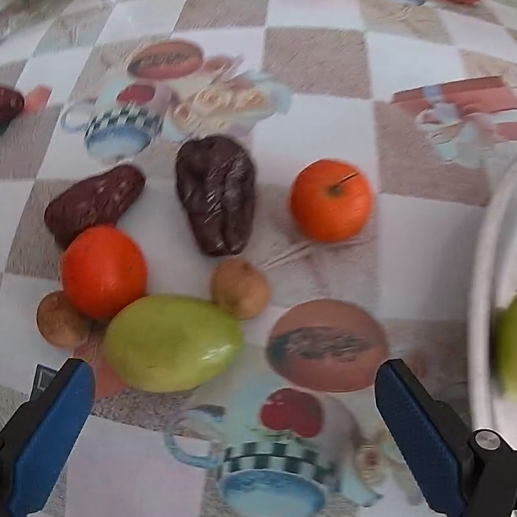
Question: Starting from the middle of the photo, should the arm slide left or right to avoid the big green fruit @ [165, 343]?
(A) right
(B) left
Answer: A

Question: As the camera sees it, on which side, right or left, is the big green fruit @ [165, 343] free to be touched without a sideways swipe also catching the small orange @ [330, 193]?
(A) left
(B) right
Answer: A

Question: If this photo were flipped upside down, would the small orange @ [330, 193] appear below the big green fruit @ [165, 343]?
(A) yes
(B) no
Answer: A

